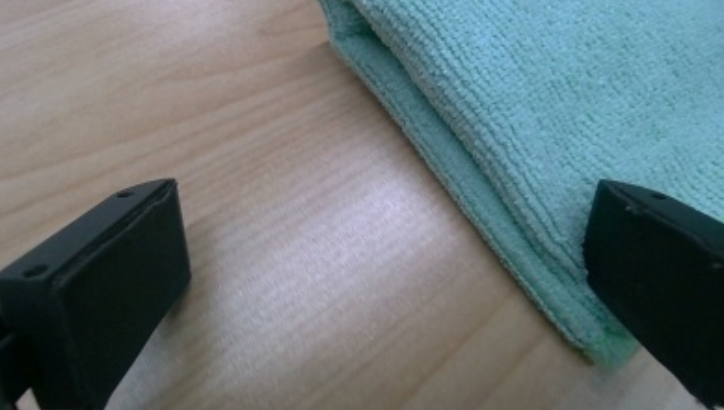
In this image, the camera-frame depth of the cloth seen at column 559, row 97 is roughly 9.0cm.
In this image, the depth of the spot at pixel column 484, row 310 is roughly 9.5cm.
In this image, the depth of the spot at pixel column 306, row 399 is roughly 8.5cm.
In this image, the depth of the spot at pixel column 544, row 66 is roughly 9.1cm.
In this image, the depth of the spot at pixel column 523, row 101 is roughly 8.8cm.
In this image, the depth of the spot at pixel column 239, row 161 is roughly 10.7cm.
